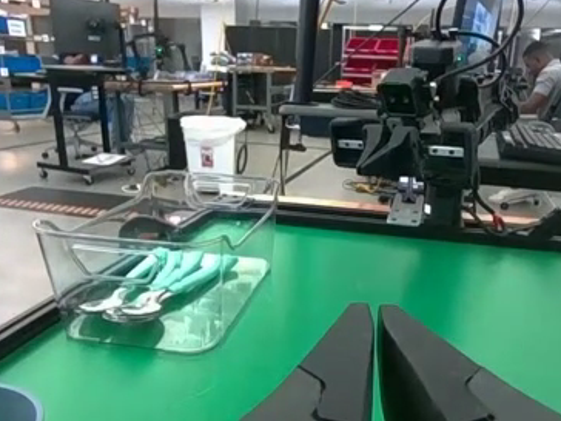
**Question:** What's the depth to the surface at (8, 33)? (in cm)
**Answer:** 542.5

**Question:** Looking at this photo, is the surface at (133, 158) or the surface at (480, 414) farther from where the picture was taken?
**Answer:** surface at (133, 158)

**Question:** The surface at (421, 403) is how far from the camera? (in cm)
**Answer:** 6.9

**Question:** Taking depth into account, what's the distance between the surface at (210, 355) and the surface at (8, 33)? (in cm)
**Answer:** 597.6

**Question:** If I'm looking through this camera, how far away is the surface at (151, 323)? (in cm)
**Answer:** 46.5

